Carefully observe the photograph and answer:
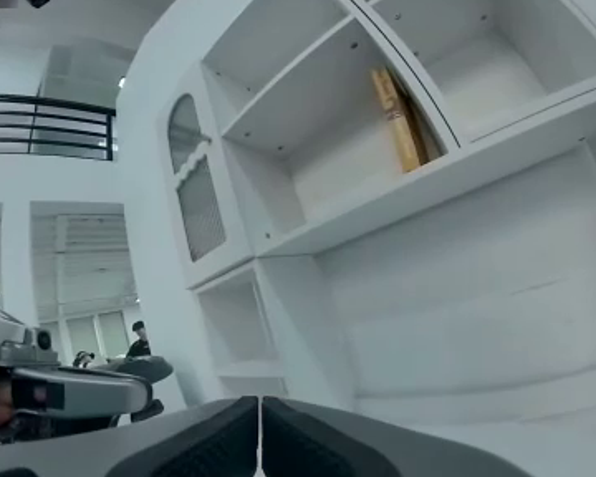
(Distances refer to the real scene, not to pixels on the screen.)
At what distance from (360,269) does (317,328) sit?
0.628 ft

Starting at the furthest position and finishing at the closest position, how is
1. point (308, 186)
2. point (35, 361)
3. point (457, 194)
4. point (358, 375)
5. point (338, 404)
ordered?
point (308, 186)
point (358, 375)
point (338, 404)
point (457, 194)
point (35, 361)

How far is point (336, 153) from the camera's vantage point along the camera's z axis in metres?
0.689

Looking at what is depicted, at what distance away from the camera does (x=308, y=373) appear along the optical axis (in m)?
0.517

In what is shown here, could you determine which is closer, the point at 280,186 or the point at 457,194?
the point at 457,194

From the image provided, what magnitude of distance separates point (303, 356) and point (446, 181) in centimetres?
44.5

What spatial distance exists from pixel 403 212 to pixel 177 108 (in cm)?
74.8

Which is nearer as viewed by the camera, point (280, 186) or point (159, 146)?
point (280, 186)

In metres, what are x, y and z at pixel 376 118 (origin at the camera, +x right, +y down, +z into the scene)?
(0.206, -0.309, 0.622)

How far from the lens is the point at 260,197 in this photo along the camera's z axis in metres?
0.618

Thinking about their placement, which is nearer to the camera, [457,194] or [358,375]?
[457,194]

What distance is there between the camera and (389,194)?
0.378 m

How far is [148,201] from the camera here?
60.83 inches

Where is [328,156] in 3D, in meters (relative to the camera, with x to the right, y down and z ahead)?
(0.089, -0.232, 0.704)

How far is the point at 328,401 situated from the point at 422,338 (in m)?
0.273

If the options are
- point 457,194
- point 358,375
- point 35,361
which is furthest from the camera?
point 358,375

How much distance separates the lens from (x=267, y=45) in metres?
0.698

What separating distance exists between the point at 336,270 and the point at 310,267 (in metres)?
0.078

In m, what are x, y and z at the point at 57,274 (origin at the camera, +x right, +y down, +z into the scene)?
(-3.536, 0.430, 2.648)

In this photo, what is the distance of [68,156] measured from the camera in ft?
5.769

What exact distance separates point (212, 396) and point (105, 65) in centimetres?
439.4

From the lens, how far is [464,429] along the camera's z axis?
0.421 metres

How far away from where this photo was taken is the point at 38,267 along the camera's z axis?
2293mm
